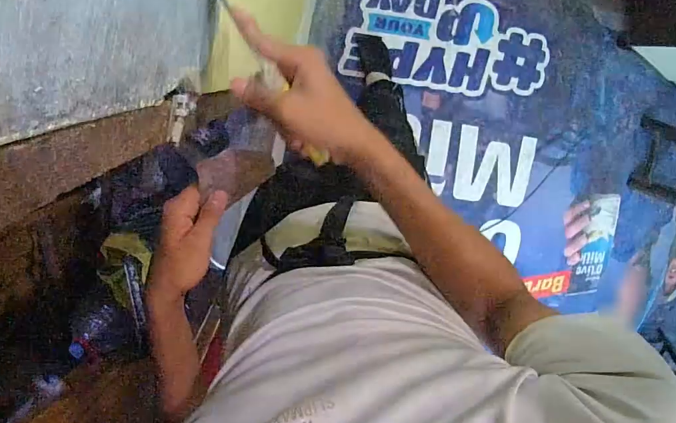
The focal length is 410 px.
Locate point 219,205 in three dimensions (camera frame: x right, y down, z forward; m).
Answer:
(-0.117, -0.005, 0.391)

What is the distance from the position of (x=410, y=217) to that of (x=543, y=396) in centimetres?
21.7

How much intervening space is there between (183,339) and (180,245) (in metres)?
0.10

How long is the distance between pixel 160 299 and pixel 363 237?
0.762ft

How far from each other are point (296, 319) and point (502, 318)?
22.2 centimetres

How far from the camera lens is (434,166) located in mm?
1572

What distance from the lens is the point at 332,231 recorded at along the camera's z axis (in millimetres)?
459

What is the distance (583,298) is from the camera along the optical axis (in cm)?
186.2

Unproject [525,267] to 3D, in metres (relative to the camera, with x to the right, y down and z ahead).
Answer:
(0.876, 0.256, 1.741)

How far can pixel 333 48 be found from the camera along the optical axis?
139.7 cm

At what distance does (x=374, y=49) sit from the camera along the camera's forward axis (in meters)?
1.40

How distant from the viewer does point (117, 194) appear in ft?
4.92

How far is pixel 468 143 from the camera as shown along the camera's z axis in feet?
5.03

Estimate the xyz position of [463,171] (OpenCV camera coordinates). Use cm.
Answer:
(50.6, -15.1, 157.9)

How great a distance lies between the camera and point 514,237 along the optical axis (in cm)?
170.0

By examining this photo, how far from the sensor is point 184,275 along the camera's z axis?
0.37m
